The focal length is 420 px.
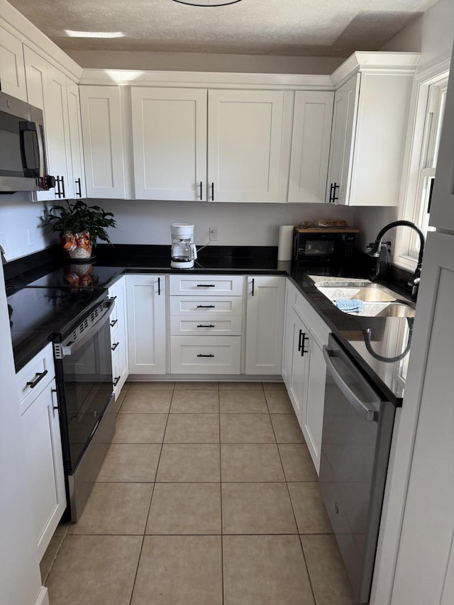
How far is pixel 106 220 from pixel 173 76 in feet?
3.63

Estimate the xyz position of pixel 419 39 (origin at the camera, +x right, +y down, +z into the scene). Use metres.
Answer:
(1.12, -1.53, 2.43)

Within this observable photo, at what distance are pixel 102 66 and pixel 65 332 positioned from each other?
2475mm

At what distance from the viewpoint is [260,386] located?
10.6ft

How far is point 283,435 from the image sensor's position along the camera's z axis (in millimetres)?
2584

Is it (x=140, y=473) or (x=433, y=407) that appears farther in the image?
(x=140, y=473)

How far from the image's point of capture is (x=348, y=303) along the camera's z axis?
2266 mm

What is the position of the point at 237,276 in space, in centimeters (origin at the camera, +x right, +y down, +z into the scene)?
(7, -18, 300)

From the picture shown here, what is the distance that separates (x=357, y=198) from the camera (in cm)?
267

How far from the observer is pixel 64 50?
3.19 meters

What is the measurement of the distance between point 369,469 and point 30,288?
76.2 inches

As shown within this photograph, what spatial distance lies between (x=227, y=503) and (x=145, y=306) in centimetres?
151

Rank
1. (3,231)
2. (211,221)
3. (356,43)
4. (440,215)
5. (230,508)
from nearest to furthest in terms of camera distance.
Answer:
(440,215) → (230,508) → (3,231) → (356,43) → (211,221)

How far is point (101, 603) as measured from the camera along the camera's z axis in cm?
151

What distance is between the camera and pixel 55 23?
8.70 ft

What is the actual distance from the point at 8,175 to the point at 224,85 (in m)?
1.79

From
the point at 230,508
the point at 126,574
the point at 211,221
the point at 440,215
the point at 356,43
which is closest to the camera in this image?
the point at 440,215

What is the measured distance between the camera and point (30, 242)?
9.19 ft

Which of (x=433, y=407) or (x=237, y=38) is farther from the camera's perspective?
(x=237, y=38)

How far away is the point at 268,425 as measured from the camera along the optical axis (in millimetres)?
2705

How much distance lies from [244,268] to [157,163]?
994 millimetres

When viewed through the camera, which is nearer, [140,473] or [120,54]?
[140,473]

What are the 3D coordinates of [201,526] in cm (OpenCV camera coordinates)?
(-11, 101, 188)
